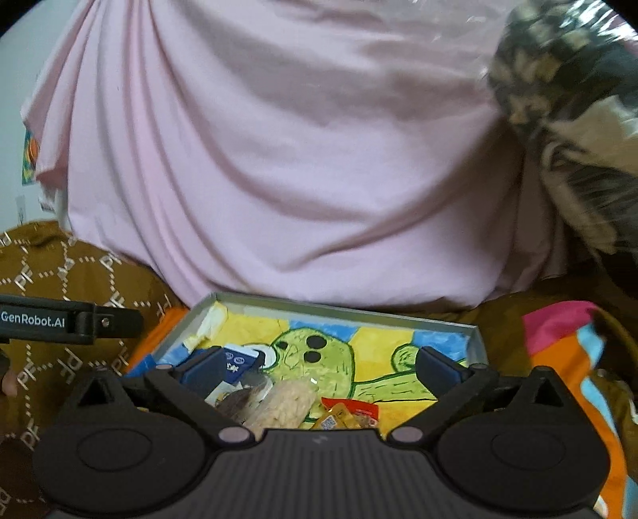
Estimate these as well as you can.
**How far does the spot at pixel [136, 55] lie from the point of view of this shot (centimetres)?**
31.9 cm

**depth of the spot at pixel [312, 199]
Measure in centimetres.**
36.4 cm

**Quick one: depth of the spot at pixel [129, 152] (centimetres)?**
33.3 cm

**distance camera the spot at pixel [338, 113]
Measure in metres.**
0.359 m

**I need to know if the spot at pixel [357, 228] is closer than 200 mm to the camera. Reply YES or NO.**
NO

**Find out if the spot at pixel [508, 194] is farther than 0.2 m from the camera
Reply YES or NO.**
YES

